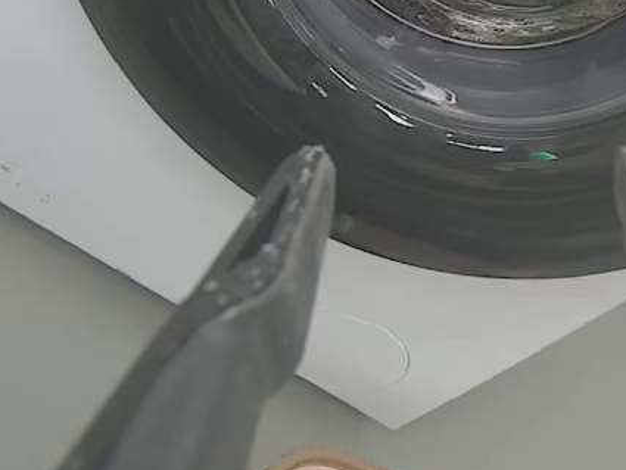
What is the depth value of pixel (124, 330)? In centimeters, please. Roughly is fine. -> It's 70 cm away.
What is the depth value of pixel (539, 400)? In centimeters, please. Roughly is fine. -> It's 94 cm away.
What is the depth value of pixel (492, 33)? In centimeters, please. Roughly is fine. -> It's 48 cm away.
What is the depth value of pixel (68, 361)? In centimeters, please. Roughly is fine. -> It's 67 cm away.
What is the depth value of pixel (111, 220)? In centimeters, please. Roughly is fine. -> It's 65 cm away.
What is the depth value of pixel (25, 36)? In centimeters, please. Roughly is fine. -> It's 55 cm away.
